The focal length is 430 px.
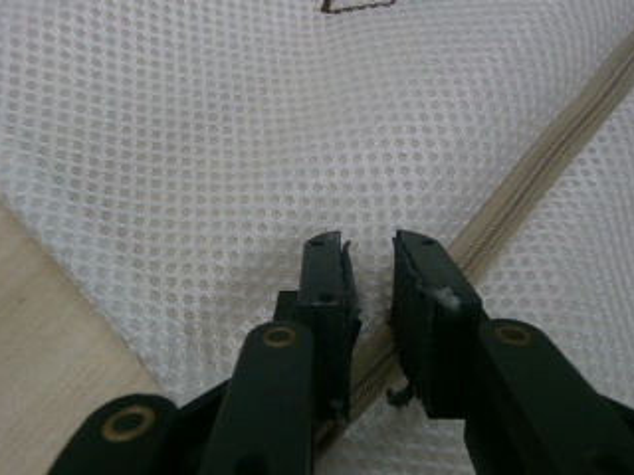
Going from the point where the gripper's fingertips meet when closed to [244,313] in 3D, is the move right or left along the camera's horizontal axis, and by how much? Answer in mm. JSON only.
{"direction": "left", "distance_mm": 30}

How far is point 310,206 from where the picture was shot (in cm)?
10.7

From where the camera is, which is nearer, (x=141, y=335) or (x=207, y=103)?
(x=141, y=335)

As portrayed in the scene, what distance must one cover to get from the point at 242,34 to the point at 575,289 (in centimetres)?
11.9

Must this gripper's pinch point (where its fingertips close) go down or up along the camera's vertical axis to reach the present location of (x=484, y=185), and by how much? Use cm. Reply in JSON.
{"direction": "up", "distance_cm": 2.2}

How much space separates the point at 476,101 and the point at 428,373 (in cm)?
8.7

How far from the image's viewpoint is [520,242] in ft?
0.361

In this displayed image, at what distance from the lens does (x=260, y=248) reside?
0.101 meters

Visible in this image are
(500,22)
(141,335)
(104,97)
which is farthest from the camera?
(500,22)

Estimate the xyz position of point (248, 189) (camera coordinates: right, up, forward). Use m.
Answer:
(-0.017, 0.012, 0.109)

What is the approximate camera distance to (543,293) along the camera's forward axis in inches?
4.08

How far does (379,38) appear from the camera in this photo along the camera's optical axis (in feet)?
0.456

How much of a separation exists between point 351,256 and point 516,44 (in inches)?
3.75

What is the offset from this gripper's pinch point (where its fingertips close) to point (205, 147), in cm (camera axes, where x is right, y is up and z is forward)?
(-4.4, 3.1, 0.2)

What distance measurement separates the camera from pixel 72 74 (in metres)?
0.111

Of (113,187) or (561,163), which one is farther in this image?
(561,163)

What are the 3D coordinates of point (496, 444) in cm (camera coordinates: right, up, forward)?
(2.7, -3.1, 6.3)

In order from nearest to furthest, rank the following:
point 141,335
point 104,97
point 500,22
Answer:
1. point 141,335
2. point 104,97
3. point 500,22

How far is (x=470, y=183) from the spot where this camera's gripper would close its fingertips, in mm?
36

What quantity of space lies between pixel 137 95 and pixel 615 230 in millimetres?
135

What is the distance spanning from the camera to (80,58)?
11.4 centimetres

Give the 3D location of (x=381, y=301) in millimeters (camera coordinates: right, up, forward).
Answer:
(15, -15, 99)

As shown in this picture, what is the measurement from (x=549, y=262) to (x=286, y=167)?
7.2cm

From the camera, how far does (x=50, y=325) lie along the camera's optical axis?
0.359ft

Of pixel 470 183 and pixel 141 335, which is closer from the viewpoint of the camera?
pixel 141 335

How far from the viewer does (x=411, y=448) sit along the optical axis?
8.8 cm

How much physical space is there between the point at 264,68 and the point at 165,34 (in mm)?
29
